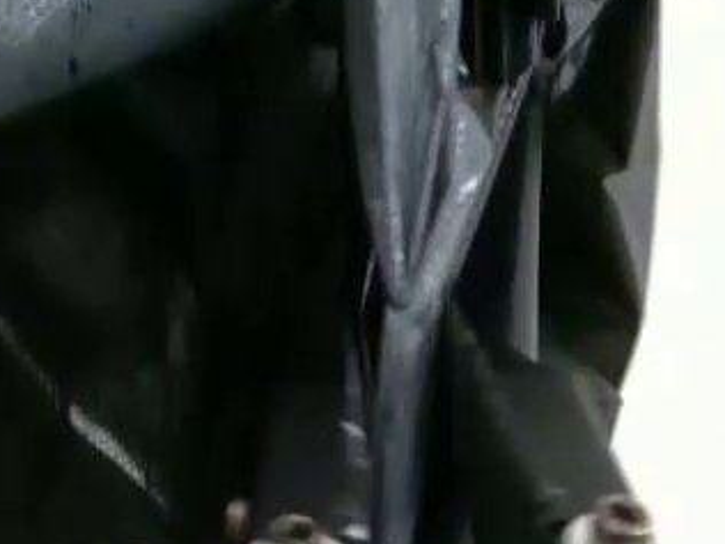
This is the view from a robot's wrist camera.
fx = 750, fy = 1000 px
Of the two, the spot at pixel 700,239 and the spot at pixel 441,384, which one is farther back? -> That's the spot at pixel 700,239.
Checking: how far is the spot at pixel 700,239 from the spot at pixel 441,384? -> About 21.5 cm, straight-line.
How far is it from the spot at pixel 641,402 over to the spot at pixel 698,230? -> It's about 5.3 cm.
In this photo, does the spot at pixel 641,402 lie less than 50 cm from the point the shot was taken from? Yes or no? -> yes
